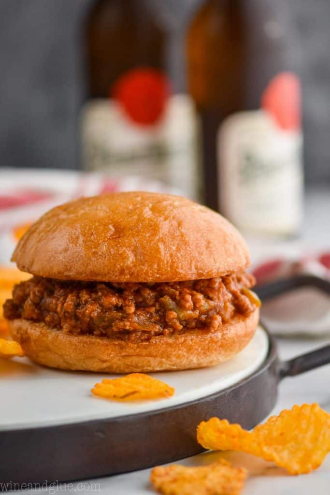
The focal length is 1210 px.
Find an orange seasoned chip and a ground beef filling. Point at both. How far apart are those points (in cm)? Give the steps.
Orange seasoned chip: at (133, 387), depth ≈ 46.8 cm
Ground beef filling: at (132, 305), depth ≈ 49.6 cm
Offset across the image ≈ 3.1 cm
Depth offset = 49.6 − 46.8 = 2.8 cm
Distance = √(offset across the image² + depth offset²) = √(3.1² + 2.8²) = 4.2 cm
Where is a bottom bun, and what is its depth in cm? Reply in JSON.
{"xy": [133, 352], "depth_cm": 49.1}
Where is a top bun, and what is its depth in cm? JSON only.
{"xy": [130, 241], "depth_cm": 49.2}
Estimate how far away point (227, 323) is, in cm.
50.8
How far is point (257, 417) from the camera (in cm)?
50.5
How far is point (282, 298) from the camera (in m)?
0.666
